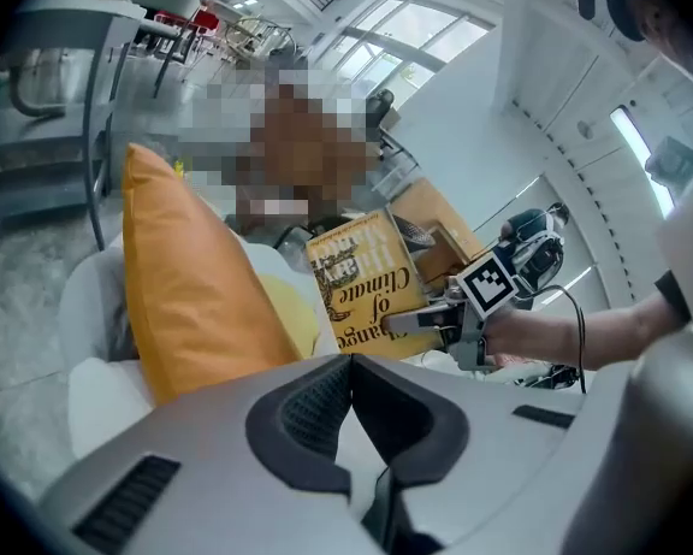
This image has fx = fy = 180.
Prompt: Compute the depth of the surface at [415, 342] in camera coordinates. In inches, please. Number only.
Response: 10.6

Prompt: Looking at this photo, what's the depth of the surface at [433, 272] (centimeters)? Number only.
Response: 269.7

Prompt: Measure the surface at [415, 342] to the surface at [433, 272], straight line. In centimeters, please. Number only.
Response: 274.1

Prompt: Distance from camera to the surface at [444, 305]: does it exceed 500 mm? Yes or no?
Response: No

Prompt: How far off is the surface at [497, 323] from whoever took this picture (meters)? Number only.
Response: 0.207

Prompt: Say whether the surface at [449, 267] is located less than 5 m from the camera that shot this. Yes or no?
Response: Yes

